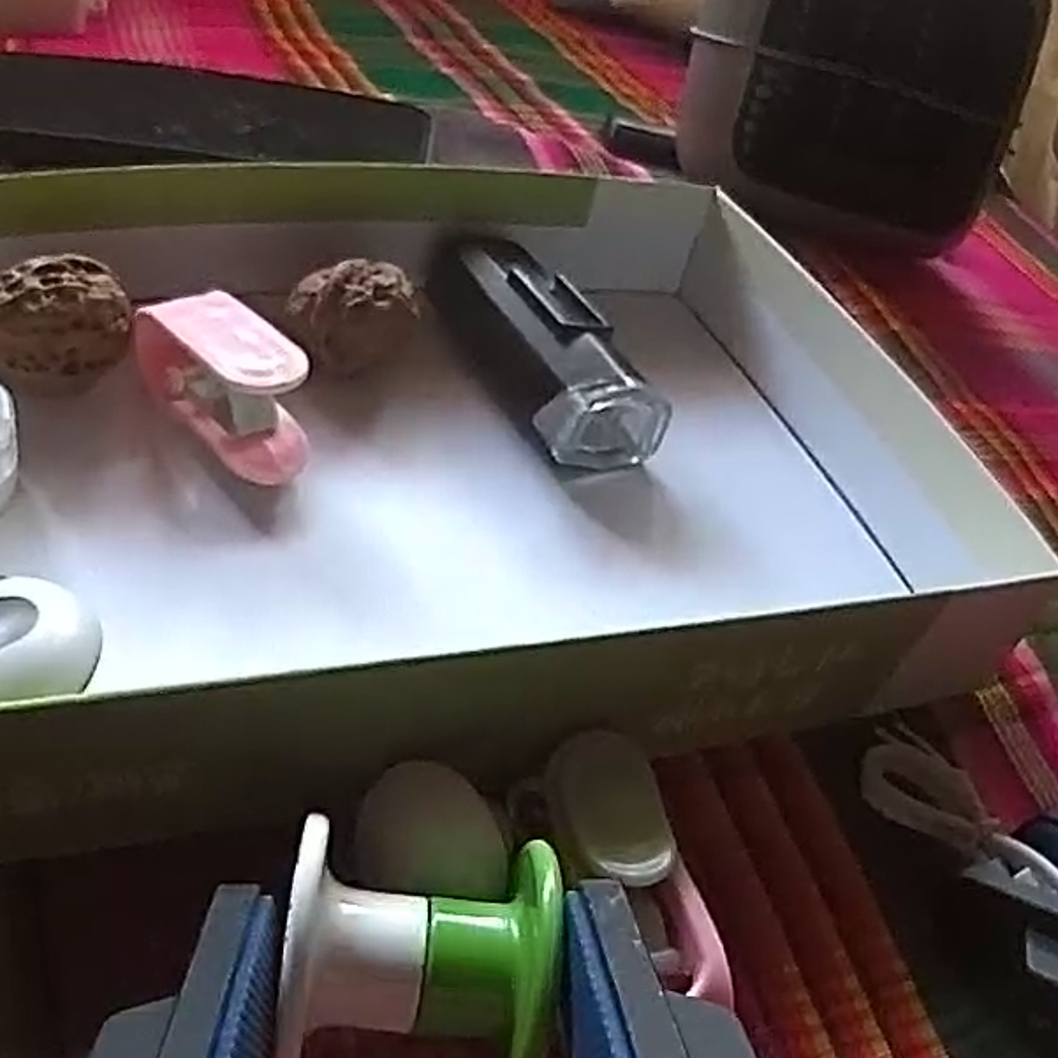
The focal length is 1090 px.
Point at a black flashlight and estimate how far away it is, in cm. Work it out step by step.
Pixel: (557, 358)
Opposite edges: (501, 391), (600, 315)
Apparent span = √((600 − 501)² + (391 − 315)²) = 125 px
True span ≈ 2.7 cm
Distance = focal length × true span / apparent span = 1090 × 2.7 / 125 = 23.5 cm
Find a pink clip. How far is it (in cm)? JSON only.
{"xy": [231, 393], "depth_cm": 19.6}
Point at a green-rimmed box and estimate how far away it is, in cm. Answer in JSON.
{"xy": [236, 801], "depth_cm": 14.4}
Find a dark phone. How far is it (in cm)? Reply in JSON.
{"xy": [169, 111], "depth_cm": 29.8}
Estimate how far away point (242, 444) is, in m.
0.20
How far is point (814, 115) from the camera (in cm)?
30.5
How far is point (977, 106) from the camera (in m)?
0.29
